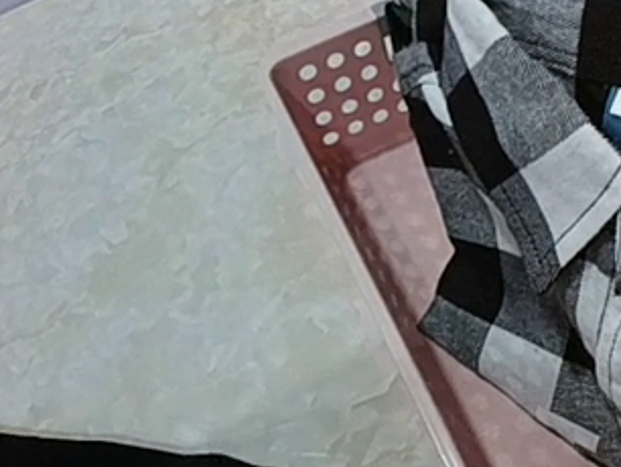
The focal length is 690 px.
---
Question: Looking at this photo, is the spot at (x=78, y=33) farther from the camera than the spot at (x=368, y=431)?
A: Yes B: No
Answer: A: Yes

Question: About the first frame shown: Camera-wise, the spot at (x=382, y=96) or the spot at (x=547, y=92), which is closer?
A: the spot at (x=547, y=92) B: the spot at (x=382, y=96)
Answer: A: the spot at (x=547, y=92)

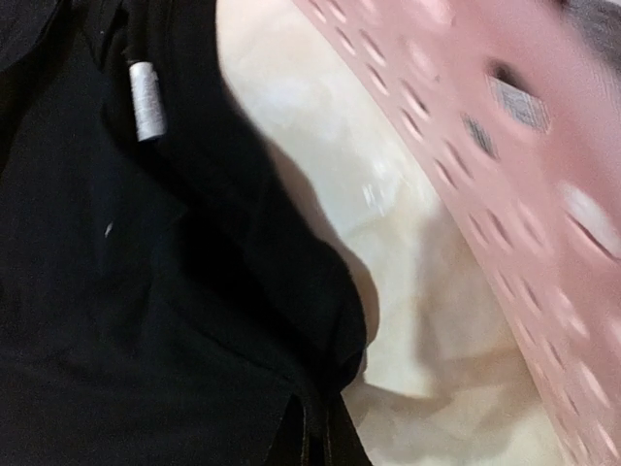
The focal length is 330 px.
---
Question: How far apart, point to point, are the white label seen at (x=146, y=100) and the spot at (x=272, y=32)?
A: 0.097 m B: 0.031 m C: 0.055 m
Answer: C: 0.055 m

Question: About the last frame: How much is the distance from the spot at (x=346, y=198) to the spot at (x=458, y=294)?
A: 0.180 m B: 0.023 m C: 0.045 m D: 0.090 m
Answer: C: 0.045 m

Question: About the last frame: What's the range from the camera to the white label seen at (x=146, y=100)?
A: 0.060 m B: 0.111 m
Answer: B: 0.111 m

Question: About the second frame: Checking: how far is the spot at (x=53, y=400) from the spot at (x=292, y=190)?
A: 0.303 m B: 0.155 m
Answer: B: 0.155 m

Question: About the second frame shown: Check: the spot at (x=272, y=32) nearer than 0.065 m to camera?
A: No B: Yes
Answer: A: No

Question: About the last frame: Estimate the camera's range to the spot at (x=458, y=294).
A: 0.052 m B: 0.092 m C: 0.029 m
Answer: B: 0.092 m

